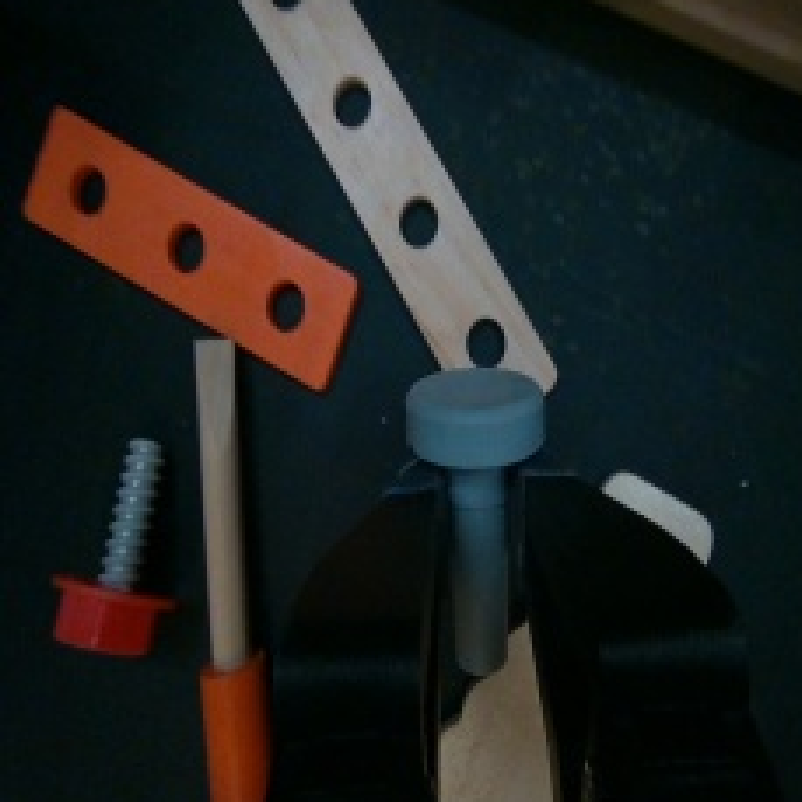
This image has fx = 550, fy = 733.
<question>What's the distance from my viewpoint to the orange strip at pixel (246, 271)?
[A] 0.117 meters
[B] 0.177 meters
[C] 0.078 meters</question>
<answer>B</answer>
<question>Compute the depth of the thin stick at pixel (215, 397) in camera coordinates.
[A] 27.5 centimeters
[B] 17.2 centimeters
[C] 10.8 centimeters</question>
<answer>B</answer>
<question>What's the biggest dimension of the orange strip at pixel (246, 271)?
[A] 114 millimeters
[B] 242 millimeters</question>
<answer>A</answer>
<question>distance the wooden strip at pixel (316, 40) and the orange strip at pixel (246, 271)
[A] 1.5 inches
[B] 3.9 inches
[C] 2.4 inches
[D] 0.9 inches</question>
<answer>C</answer>
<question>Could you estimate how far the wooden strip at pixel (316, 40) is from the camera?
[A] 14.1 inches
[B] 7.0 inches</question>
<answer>B</answer>
